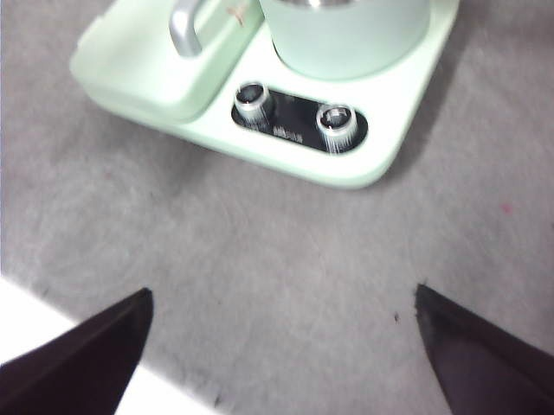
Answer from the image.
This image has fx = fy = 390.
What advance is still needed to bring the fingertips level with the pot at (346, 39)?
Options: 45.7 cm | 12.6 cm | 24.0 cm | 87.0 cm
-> 24.0 cm
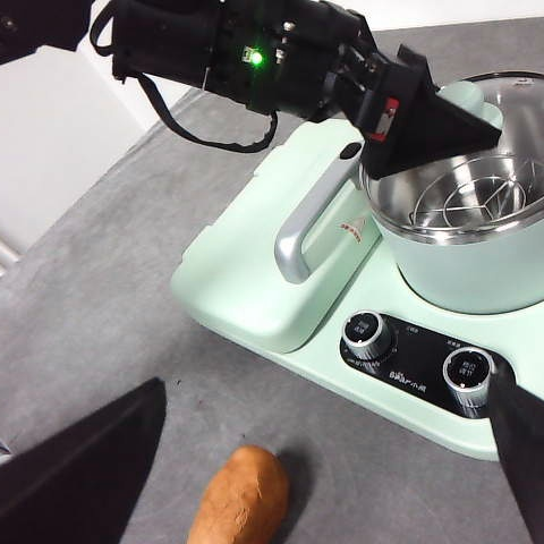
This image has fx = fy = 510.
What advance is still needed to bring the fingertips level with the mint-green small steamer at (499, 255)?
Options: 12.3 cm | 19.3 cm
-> 19.3 cm
